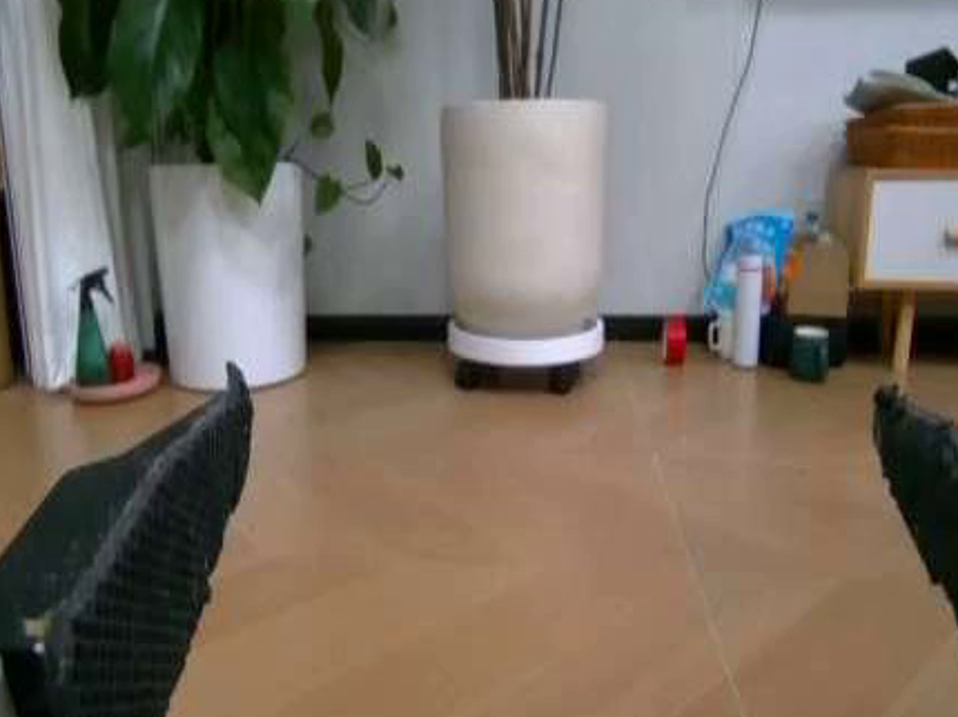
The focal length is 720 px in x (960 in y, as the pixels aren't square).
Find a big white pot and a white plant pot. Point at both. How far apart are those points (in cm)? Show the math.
Big white pot: at (230, 250), depth ≈ 172.2 cm
White plant pot: at (522, 161), depth ≈ 160.2 cm
Offset in the image plane ≈ 71.0 cm
Depth offset = 172.2 − 160.2 = 12.0 cm
Distance = √(offset in the image plane² + depth offset²) = √(71.0² + 12.0²) = 72.0 cm
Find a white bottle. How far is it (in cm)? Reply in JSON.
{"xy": [749, 266], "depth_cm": 186.1}
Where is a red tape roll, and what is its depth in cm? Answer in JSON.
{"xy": [676, 328], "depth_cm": 194.0}
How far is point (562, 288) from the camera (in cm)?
167.4
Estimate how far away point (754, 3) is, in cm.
202.2
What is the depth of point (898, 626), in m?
0.882
